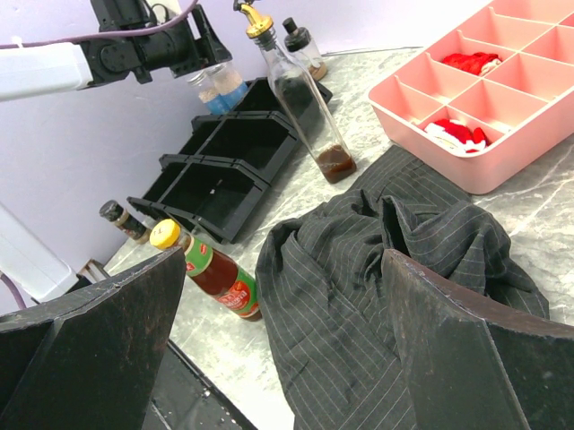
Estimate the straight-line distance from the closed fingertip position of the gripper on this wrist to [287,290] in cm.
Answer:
30.6

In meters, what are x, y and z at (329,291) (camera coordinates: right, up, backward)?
(0.042, -0.092, -0.416)

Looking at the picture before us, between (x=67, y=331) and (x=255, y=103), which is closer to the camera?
(x=67, y=331)

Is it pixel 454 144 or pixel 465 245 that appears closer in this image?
pixel 465 245

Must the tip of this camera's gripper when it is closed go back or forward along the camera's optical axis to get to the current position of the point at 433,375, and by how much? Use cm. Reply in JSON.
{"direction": "back", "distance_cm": 5.7}

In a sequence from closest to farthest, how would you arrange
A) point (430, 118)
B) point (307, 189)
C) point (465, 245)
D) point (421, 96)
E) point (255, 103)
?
1. point (465, 245)
2. point (430, 118)
3. point (421, 96)
4. point (307, 189)
5. point (255, 103)

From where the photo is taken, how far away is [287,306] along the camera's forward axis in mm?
435

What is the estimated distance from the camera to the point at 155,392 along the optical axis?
48.9cm

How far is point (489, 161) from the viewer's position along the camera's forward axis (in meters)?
0.387

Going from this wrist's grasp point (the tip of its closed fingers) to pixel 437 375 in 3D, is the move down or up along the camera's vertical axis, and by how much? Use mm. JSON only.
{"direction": "down", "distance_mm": 23}

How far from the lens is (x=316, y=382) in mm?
357

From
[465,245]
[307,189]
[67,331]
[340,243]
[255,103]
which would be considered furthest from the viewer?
[255,103]

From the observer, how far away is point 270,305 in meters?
0.432

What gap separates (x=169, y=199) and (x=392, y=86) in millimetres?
439

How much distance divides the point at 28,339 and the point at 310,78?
45.2cm

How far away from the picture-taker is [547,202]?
394 mm

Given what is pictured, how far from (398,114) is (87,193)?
66.2 cm

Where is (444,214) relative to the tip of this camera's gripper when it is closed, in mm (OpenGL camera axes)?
(144, 18, -175)

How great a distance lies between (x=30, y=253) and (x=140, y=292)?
44.8 cm

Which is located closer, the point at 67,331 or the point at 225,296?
the point at 67,331

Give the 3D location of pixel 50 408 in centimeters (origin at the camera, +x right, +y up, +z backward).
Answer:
(-5.0, -4.0, -7.2)

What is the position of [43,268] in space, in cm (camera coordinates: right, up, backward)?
(-33.0, -7.2, -45.8)

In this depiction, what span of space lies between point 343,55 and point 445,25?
0.794 ft

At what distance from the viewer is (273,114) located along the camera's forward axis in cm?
64.7

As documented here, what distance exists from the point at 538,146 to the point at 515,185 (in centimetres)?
5.1

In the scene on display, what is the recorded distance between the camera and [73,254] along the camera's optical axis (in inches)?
30.50

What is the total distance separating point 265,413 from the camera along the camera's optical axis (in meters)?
0.401
